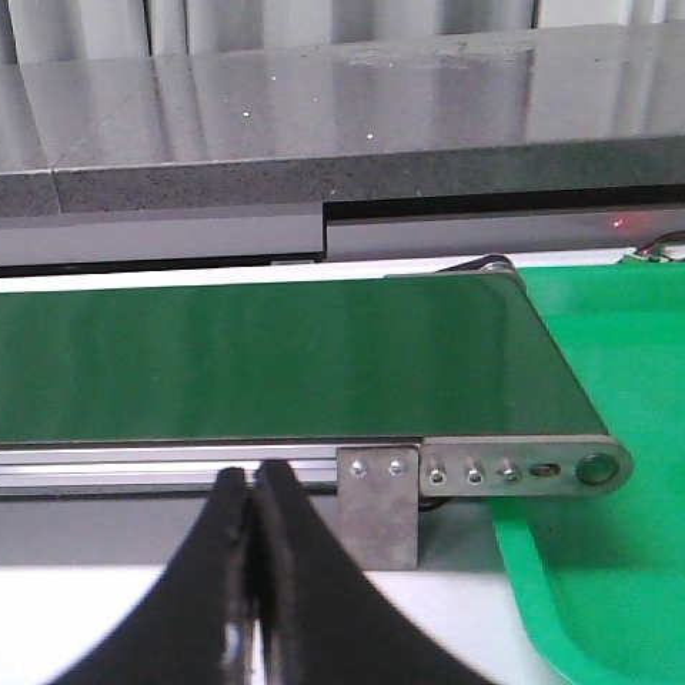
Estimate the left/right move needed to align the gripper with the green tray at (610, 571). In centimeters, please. Right 15.2 cm
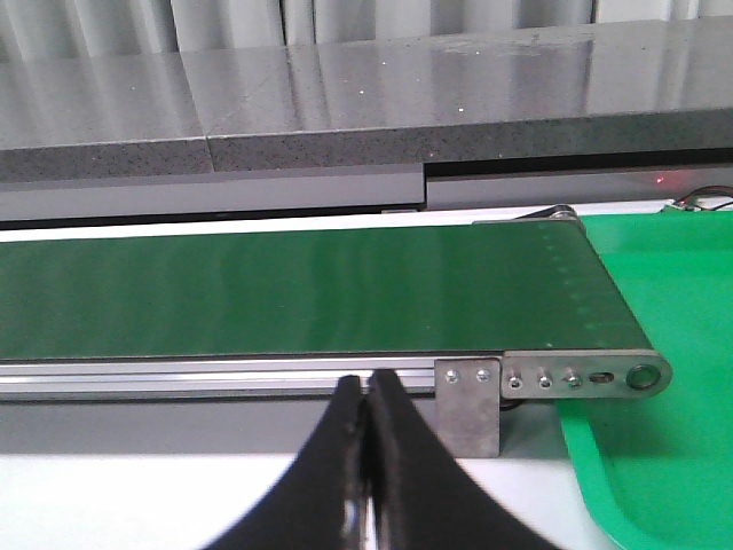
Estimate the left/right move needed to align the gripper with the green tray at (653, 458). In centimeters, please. Right 15.2 cm
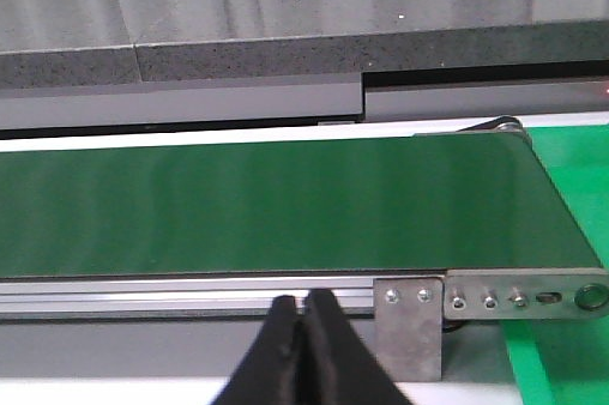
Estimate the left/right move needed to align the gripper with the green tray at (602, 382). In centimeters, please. Right 15.2 cm
